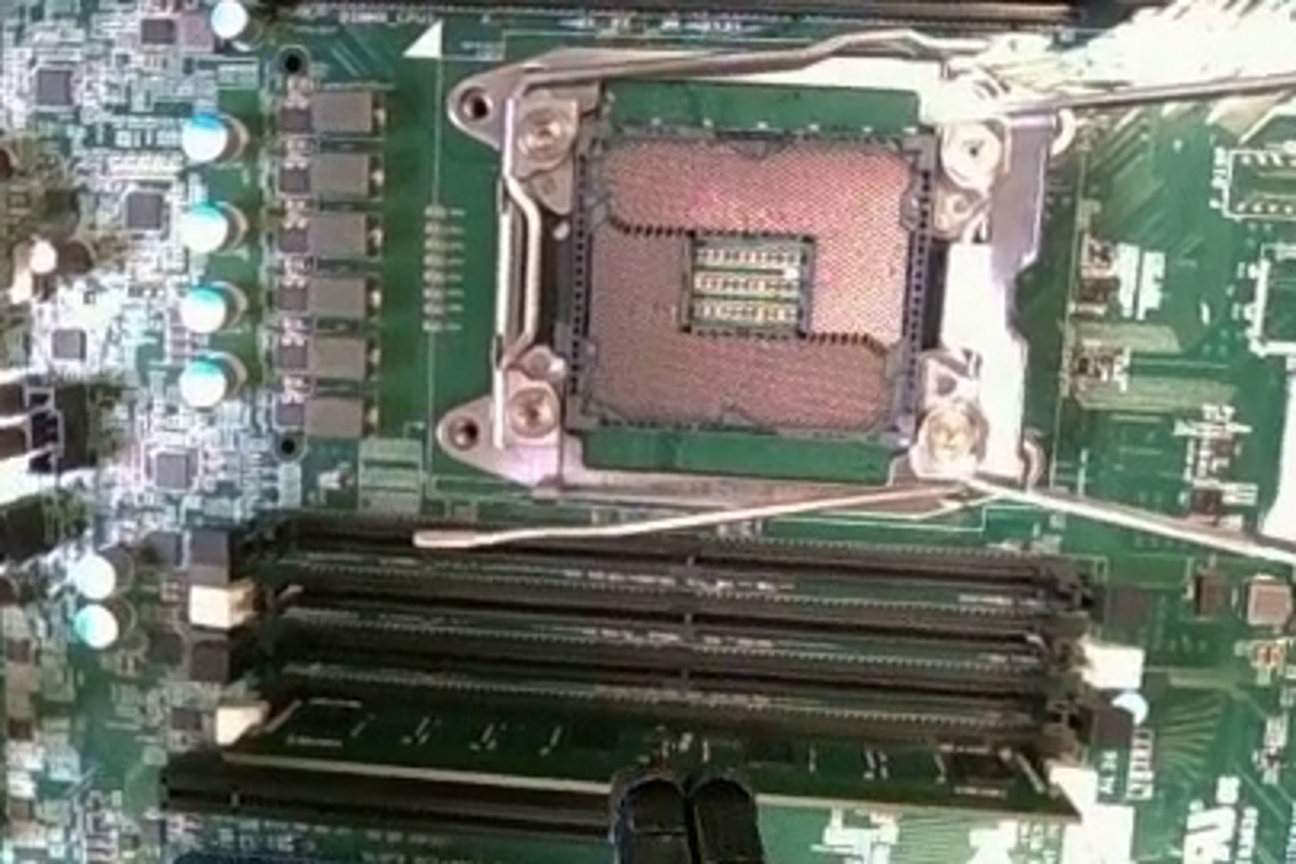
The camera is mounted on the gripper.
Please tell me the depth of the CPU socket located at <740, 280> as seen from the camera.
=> Approx. 8.4 in.
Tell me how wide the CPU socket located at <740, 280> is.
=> Approx. 2.3 in.
